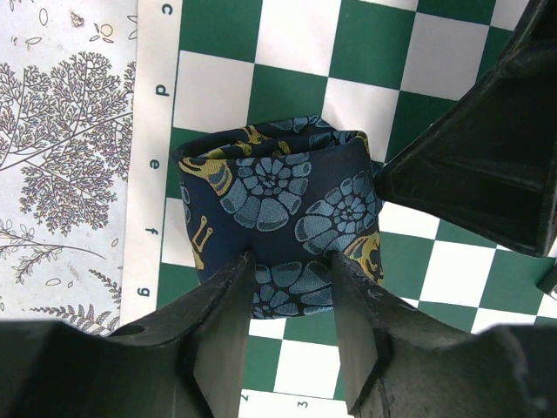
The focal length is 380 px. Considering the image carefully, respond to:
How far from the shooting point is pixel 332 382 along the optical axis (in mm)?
226

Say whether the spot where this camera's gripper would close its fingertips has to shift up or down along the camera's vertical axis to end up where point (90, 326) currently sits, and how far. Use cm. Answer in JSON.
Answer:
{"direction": "down", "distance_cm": 4.8}

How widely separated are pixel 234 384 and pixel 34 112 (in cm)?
17.2

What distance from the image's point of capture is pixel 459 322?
216mm

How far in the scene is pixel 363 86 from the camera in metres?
0.19

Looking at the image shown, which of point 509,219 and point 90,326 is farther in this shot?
point 90,326

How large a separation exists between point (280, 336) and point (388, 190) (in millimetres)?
109

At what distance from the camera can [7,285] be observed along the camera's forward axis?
21.4 cm

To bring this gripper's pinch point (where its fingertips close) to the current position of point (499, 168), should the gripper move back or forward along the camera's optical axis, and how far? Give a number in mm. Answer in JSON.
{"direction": "back", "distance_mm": 22}

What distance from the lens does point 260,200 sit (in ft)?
0.45

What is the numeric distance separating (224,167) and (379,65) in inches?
4.03

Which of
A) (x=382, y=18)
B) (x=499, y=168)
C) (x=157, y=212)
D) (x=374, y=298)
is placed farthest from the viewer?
(x=157, y=212)

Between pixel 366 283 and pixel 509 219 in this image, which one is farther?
pixel 509 219

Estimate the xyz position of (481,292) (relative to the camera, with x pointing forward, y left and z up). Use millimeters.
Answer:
(211, -119, -48)

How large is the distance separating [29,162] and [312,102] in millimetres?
149

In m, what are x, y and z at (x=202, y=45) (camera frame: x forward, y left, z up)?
(0.184, 0.037, 0.079)

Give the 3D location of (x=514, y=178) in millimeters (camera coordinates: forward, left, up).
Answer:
(122, -80, 10)

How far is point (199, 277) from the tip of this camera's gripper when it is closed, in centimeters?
4.0

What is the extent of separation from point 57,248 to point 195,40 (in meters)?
0.13

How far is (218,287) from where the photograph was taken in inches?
4.06

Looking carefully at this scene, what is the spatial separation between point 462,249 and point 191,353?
18.6cm

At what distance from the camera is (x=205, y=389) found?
0.07m

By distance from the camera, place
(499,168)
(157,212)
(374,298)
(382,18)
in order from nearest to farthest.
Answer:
(374,298)
(499,168)
(382,18)
(157,212)

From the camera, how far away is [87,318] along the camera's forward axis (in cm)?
21.8

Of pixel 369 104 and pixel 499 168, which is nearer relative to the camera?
pixel 499 168

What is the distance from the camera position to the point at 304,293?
0.15m

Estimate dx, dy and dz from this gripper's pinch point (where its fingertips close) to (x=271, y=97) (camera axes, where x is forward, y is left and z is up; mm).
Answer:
(40, 8, 76)
